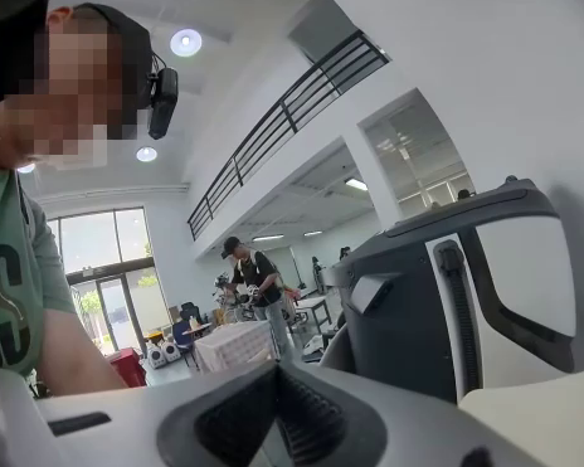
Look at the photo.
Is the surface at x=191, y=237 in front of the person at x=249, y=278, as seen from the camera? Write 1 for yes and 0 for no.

0

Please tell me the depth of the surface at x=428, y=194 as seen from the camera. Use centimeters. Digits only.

475.3

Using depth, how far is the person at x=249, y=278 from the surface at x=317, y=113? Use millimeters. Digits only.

2272

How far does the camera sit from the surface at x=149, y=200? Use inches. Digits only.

183.4

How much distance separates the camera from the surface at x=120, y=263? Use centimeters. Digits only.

379.3

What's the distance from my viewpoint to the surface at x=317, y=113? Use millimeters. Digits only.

2397

